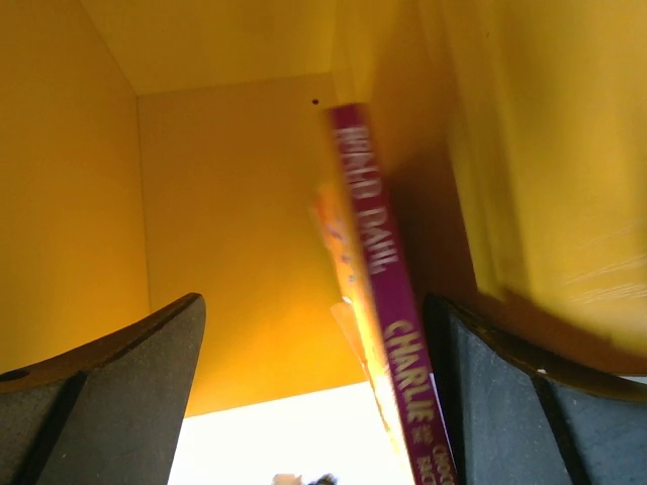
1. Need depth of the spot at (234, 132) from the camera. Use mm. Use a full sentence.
Measured from the camera, the spot at (234, 132) is 268 mm away.
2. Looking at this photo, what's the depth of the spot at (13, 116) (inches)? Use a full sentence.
Along the camera's viewing axis, the spot at (13, 116) is 5.6 in out.
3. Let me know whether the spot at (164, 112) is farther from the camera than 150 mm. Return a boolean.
True
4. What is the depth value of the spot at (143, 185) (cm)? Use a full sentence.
Measured from the camera, the spot at (143, 185) is 25.8 cm away.
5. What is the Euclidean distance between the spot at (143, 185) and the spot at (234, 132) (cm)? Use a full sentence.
The Euclidean distance from the spot at (143, 185) to the spot at (234, 132) measures 6.9 cm.
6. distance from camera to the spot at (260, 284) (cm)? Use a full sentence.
The spot at (260, 284) has a depth from the camera of 24.7 cm.
